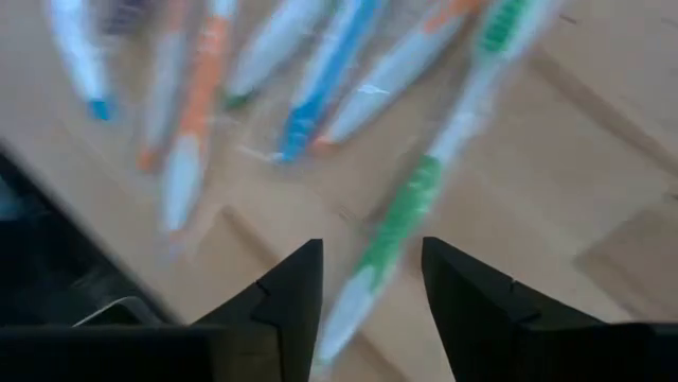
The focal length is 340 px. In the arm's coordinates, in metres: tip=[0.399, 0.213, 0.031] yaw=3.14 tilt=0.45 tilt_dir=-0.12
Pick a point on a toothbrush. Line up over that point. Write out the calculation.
Toothbrush: at (356, 17)
Going straight down, the gripper lands at: (402, 221)
Offset right in the picture ~ -0.018 m
Offset up in the picture ~ 0.071 m
Picture right, in the arm's axes = (cos(yaw), sin(yaw)) = (cos(3.14), sin(3.14)) = (-1.000, 0.002)
Picture up, in the arm's axes = (-sin(yaw), cos(yaw)) = (-0.002, -1.000)
Move = offset right * picture right + offset up * picture up = -0.018 * (-1.000, 0.002) + 0.071 * (-0.002, -1.000) = (0.018, -0.071) m
Target = tip + move = (0.399, 0.213) + (0.018, -0.071) = (0.417, 0.142) m
Distance to move = sqrt(0.018**2 + (-0.071)**2) = 0.073 m
Lined up already (within 0.02 m)? 0.073 >= 0.02, so no
